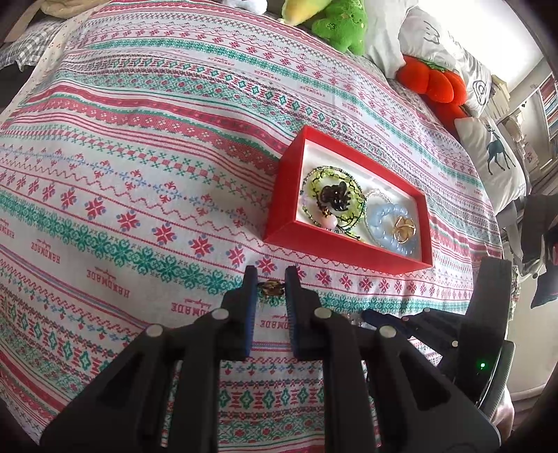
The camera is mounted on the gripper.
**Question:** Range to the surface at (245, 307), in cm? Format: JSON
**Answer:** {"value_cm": 8}

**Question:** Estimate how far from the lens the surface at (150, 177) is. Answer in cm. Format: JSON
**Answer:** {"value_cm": 14}

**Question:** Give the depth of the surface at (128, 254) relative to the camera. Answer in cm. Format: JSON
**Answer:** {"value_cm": 12}

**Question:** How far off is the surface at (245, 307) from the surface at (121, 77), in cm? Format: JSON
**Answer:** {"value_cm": 28}

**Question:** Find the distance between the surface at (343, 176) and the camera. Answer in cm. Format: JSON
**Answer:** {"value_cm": 19}

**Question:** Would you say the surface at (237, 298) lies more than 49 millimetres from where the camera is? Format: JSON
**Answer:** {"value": true}

